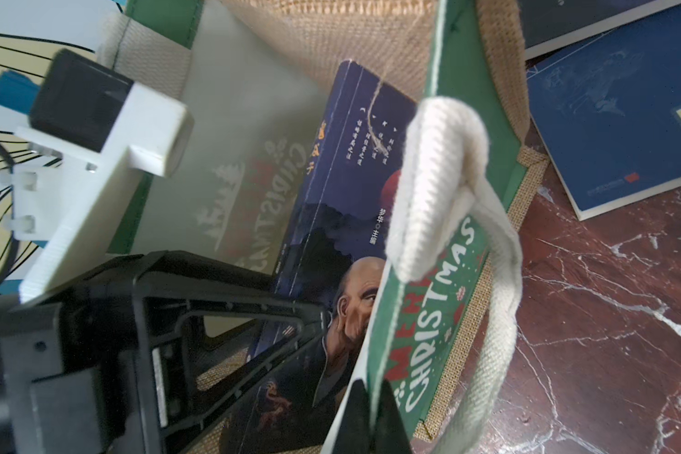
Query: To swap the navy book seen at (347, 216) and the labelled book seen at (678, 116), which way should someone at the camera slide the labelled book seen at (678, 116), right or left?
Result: left
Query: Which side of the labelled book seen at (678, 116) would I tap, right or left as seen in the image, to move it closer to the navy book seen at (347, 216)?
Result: right
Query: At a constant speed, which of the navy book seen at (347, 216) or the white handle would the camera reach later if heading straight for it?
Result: the navy book
